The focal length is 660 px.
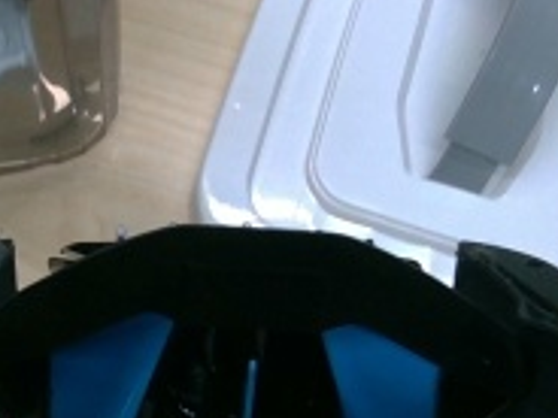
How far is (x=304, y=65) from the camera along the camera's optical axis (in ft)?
0.847

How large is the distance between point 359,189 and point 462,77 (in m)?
0.067

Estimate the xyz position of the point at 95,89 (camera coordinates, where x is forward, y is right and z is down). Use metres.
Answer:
(0.218, -0.062, -0.041)

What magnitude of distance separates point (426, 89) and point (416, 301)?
0.198 m

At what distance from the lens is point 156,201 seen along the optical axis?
234 mm

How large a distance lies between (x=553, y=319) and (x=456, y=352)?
12 mm

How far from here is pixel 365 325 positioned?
0.248 ft

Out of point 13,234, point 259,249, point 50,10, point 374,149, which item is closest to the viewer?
point 259,249

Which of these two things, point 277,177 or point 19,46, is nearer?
point 19,46

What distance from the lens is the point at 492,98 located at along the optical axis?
231 millimetres

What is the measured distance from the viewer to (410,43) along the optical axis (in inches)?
10.60

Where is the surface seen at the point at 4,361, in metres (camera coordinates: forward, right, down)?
(0.073, -0.032, 0.018)

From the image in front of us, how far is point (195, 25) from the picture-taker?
0.880 feet

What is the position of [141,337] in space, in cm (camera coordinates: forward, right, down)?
(7.6, -1.6, 1.5)

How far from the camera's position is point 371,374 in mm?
79

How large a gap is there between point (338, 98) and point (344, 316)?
0.187 meters

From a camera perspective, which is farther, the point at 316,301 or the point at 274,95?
the point at 274,95

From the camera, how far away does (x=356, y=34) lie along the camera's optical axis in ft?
0.880

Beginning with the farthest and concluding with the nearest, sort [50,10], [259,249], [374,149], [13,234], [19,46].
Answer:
[374,149] → [13,234] → [50,10] → [19,46] → [259,249]

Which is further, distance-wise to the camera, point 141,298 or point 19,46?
point 19,46

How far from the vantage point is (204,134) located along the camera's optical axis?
24.8cm

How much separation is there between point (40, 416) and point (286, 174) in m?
0.166
